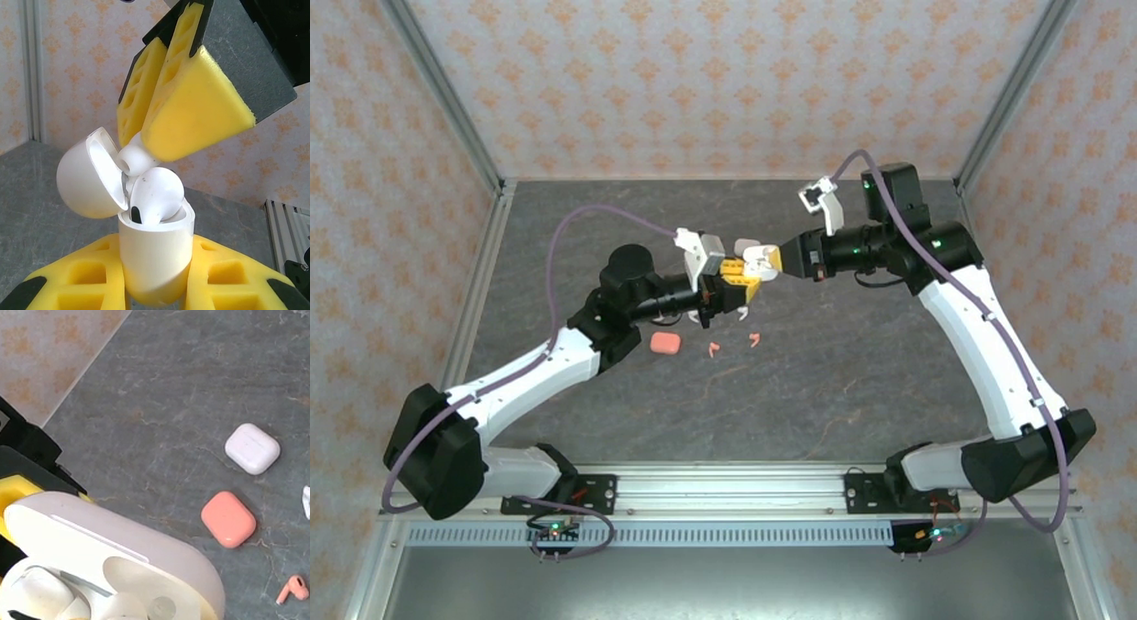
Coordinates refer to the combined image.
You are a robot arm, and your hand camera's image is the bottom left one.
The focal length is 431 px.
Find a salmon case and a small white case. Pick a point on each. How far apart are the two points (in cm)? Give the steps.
Salmon case: pixel (228, 519), depth ≈ 45.0 cm
Small white case: pixel (252, 447), depth ≈ 46.1 cm
Offset across the image ≈ 8.1 cm
Depth offset = 46.1 − 45.0 = 1.1 cm
Total distance = √(offset across the image² + depth offset²) = √(8.1² + 1.1²) = 8.2 cm
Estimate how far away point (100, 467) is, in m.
0.63
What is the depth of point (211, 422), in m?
0.53
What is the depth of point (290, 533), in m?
0.42
